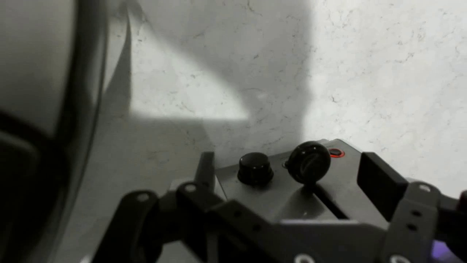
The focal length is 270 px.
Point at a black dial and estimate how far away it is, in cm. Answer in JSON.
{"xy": [255, 169], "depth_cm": 21.1}
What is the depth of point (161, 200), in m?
0.115
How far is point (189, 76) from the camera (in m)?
0.223
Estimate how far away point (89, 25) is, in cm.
18.6
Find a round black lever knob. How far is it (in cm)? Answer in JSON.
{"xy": [309, 163], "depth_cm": 19.2}
